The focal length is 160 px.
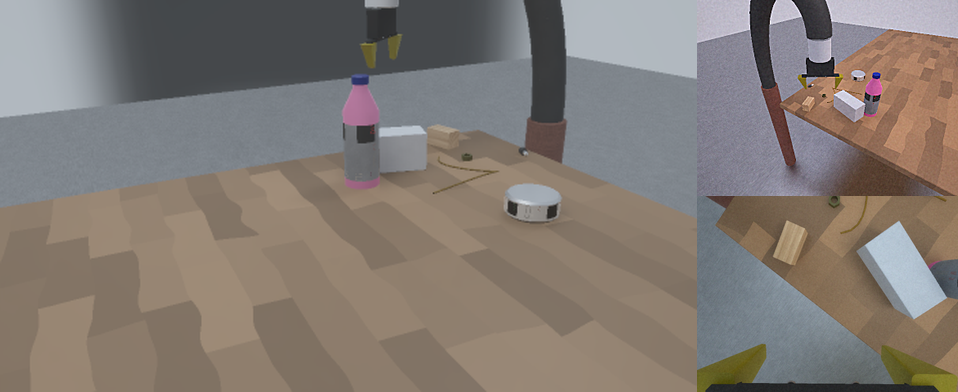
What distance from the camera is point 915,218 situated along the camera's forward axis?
29.6cm

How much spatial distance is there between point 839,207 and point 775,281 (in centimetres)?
84.9

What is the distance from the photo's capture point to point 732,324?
3.603 ft

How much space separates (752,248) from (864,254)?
208 mm

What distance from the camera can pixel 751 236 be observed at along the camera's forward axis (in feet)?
0.991

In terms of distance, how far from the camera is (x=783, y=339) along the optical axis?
111.1 cm

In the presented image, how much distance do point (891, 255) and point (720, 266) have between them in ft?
3.724

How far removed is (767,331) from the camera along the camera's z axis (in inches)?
43.45

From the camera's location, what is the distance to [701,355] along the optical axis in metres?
1.131

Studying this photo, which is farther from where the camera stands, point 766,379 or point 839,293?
point 766,379

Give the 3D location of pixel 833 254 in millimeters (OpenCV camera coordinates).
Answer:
(11, -75, 306)

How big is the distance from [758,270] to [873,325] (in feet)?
3.043

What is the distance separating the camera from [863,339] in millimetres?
329

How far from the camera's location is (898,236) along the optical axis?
0.756 feet

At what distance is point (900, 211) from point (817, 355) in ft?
3.384

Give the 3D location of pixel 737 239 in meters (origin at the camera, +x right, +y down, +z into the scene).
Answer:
(-0.169, -0.102, 0.303)

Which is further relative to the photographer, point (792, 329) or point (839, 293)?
point (792, 329)

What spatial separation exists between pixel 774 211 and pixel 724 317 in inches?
41.03

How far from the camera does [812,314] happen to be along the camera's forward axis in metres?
1.086

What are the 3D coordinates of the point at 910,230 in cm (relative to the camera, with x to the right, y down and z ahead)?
(15.4, -11.6, 29.9)
